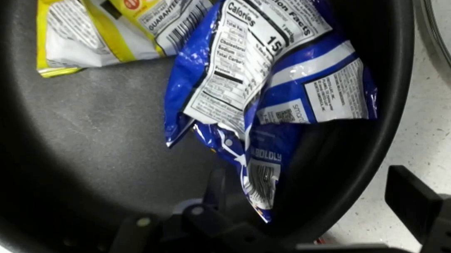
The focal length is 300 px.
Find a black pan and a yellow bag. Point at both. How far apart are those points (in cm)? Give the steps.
Black pan: at (104, 123), depth ≈ 21.8 cm
Yellow bag: at (116, 36), depth ≈ 16.7 cm
Gap across the image ≈ 5.4 cm
Depth gap = 21.8 - 16.7 = 5.1 cm
Straight-line distance = √(gap across the image² + depth gap²) = √(5.4² + 5.1²) = 7.4 cm
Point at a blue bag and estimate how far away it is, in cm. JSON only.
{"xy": [246, 69], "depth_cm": 17.3}
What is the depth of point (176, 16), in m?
0.172
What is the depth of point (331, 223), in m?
0.194
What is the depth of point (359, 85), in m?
0.179
